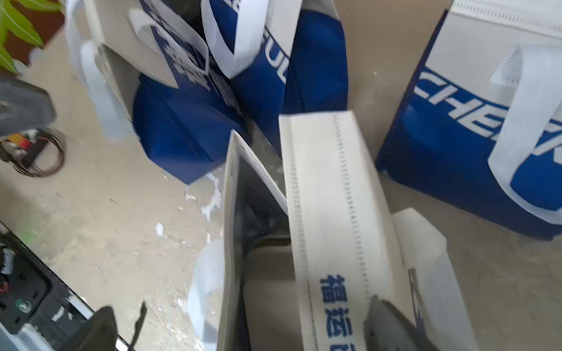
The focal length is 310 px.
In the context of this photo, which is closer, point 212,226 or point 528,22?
point 528,22

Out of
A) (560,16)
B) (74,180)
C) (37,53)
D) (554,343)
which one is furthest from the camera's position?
(37,53)

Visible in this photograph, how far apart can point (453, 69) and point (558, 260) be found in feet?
0.857

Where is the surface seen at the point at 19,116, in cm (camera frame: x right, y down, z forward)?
(-11.2, -2.3, 11.6)

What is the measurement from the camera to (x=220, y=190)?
0.435 meters

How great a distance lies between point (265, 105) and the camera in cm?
35.3

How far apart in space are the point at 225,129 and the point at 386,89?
248 mm

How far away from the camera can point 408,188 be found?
41.3 centimetres

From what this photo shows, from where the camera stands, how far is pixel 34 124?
12.0 cm

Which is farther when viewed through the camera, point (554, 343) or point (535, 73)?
point (554, 343)

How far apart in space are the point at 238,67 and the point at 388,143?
0.191m

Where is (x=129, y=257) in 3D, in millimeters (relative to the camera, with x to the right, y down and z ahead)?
(-214, 107, 416)

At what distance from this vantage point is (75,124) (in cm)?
49.6

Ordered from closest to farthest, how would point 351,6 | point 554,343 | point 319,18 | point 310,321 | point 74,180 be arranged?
1. point 310,321
2. point 319,18
3. point 554,343
4. point 74,180
5. point 351,6

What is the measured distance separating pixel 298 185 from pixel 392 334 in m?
0.067

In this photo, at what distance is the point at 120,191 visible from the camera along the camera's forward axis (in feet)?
1.471

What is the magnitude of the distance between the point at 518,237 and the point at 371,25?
1.095 ft

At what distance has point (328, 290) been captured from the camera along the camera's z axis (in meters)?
0.132

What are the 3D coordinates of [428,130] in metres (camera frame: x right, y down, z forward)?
(0.135, -0.040, 0.303)

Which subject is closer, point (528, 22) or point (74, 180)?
point (528, 22)

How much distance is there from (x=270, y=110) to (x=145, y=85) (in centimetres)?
13.9

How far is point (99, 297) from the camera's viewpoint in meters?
0.403

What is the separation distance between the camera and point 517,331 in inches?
14.18
